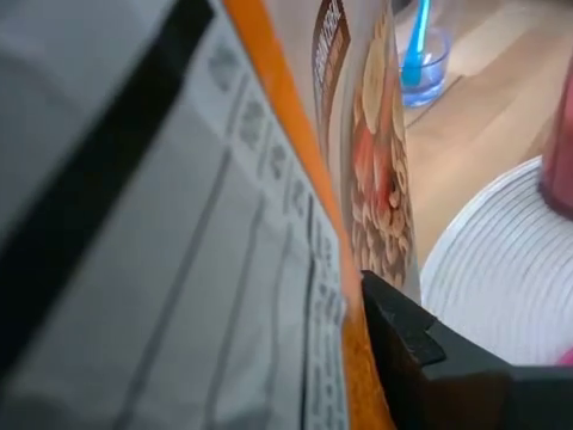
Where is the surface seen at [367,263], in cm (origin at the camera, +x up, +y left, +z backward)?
(-1.5, -2.5, -11.8)

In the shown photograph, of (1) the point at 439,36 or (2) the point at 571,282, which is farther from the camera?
(1) the point at 439,36

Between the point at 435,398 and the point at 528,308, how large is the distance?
0.219 meters

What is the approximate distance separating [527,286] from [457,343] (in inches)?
8.29

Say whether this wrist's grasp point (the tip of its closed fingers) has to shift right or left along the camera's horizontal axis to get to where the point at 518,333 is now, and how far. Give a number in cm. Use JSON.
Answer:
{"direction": "right", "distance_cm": 11.9}

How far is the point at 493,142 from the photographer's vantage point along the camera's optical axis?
0.305 metres

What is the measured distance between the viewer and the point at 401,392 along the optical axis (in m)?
0.064

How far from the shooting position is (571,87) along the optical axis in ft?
0.656

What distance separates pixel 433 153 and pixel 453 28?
187 mm

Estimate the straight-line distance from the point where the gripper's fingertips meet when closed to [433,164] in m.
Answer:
0.232

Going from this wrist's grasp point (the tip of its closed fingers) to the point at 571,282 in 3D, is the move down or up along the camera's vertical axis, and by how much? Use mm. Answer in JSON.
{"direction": "down", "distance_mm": 22}

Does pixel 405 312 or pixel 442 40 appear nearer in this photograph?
pixel 405 312

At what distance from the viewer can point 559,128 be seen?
0.730 feet

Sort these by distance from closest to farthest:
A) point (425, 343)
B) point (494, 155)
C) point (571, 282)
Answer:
point (425, 343) → point (571, 282) → point (494, 155)

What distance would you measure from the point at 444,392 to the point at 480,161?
293 mm

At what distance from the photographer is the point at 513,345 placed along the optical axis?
0.214m

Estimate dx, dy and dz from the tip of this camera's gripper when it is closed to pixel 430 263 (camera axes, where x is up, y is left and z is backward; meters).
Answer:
(-0.013, -0.080, -0.148)

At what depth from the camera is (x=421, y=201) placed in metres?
0.290

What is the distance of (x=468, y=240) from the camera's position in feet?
0.849

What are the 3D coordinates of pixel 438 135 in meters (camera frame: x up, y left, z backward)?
(0.068, -0.131, -0.324)

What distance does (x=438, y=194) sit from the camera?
0.289m

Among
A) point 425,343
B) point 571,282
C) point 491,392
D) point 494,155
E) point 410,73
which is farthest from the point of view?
point 410,73

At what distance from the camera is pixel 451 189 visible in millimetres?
290

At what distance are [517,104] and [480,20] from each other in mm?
139

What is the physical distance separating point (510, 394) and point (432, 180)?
285 millimetres

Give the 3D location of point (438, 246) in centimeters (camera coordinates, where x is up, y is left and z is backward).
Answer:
(-2.2, -10.6, -26.2)
